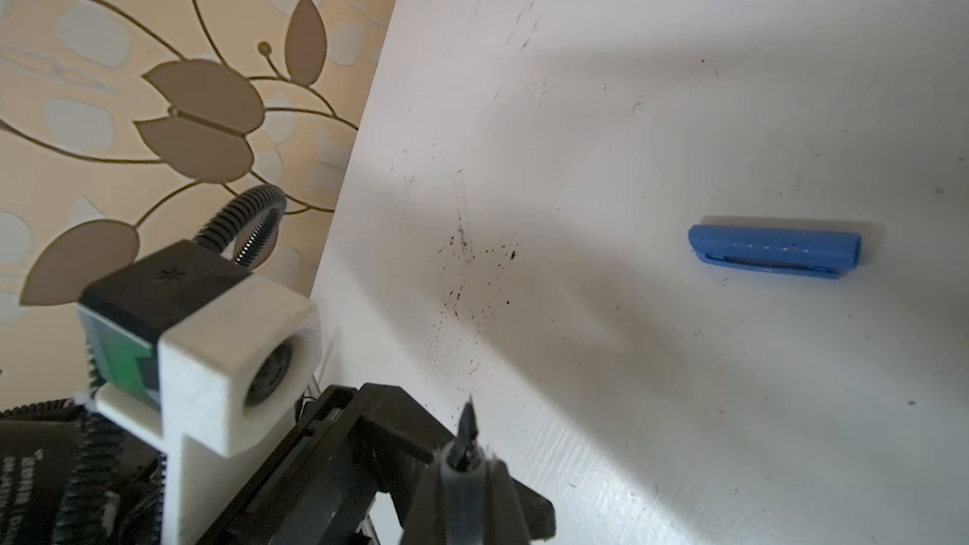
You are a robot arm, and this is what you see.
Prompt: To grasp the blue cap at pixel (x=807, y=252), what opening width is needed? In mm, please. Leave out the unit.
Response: 18

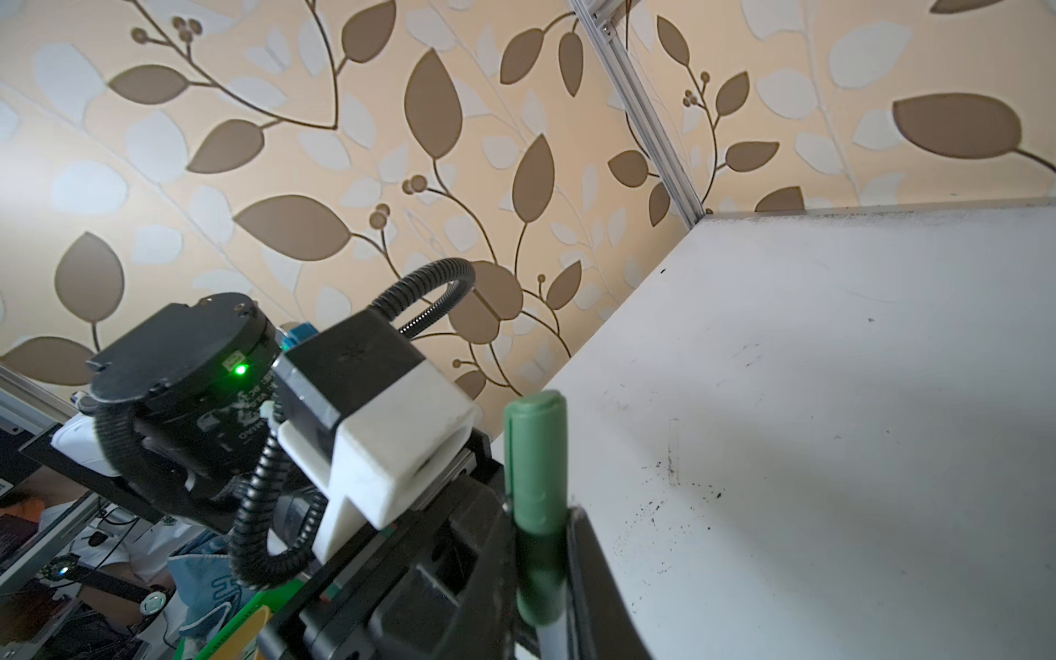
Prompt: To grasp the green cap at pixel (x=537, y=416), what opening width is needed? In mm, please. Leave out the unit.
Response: 12

